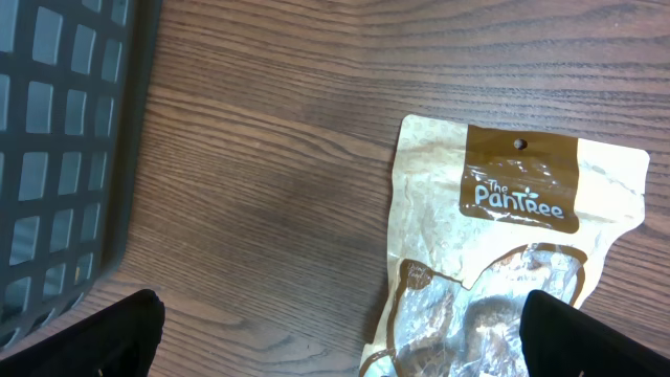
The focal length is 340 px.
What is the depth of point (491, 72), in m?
0.227
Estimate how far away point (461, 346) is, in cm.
22.3
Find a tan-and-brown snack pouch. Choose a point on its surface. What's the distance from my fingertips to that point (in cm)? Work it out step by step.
Where the fingertips would meet: at (333, 310), depth: about 9.5 cm
Tan-and-brown snack pouch: at (517, 203), depth: about 20.8 cm
Ahead = object depth - fingertip depth = 20.8 - 9.5 = 11.3 cm
Right of the fingertips: about 11.2 cm
Down from the fingertips: about -2.5 cm
Distance = sqrt(ahead^2 + right^2 + down^2) = sqrt(11.3^2 + 11.2^2 + (-2.5)^2) = 16.1 cm
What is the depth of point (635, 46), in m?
0.211
